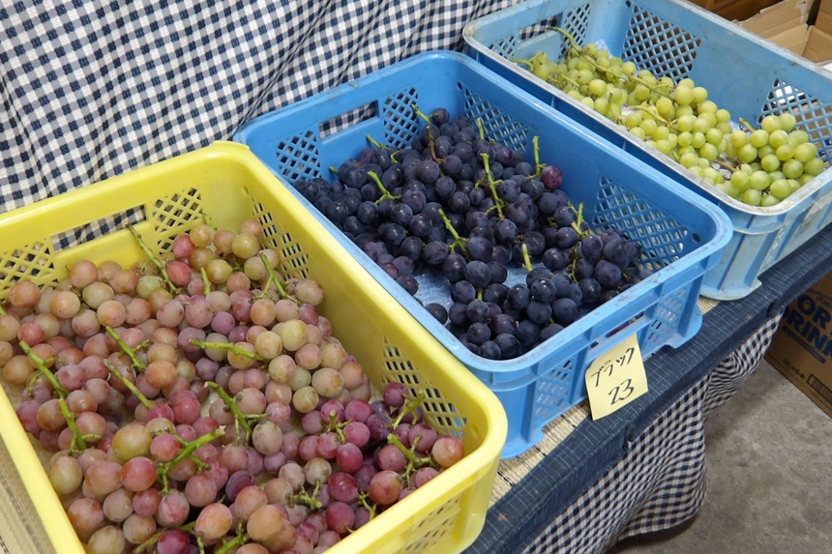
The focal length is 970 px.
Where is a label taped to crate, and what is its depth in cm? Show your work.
Pixel: (616, 378)
Opposite edges: (593, 419), (638, 338)
Span in pixels = √((638 - 593)² + (419 - 338)²) = 93 px
Physical span ≈ 8.7 cm
Depth = focal length · physical span / span in pixels = 970 · 8.7 / 93 = 90.7 cm
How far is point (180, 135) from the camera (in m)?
0.971
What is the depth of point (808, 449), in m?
1.484
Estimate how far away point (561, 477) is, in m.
0.879
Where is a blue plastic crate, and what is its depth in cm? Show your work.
Pixel: (585, 180)
Opposite edges: (318, 95), (694, 331)
Span in pixels = √((694 - 318)² + (331 - 95)²) = 444 px
Physical span ≈ 46.7 cm
Depth = focal length · physical span / span in pixels = 970 · 46.7 / 444 = 102.0 cm
